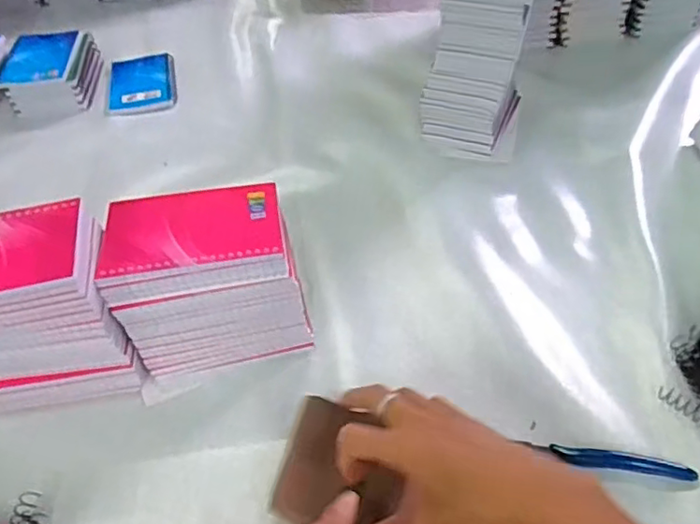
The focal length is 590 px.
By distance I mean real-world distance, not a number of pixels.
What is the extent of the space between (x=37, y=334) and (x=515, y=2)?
50.4 cm

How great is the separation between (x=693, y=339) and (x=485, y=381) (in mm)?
161

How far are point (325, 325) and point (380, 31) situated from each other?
1.836 feet

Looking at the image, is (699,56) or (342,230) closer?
(342,230)

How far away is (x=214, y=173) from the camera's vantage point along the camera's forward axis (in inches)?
26.39

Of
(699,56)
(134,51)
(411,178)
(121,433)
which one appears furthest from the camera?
(134,51)

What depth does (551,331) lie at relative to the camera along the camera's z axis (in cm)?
47.2

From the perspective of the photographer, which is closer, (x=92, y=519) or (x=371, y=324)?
(x=92, y=519)

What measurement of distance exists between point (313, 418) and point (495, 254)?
9.01 inches

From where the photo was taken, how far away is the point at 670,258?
540 millimetres

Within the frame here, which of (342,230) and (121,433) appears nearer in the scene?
(121,433)

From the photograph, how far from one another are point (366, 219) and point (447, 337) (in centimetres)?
16.3

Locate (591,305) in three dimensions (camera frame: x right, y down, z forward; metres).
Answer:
(0.200, 0.036, 0.484)

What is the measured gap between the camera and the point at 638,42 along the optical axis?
0.817m

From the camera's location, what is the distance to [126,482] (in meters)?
0.419

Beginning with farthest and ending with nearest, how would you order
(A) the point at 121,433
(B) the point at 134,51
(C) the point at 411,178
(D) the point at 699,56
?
(B) the point at 134,51, (D) the point at 699,56, (C) the point at 411,178, (A) the point at 121,433

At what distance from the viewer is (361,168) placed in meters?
0.649

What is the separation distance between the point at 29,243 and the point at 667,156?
63.7 cm

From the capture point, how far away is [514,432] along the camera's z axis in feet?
1.398

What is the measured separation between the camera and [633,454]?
406mm

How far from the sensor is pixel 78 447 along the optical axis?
0.442 meters

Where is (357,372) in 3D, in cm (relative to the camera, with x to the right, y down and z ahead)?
(0.6, 9.0, 47.6)

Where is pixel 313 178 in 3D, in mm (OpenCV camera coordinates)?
(-41, -92, 643)
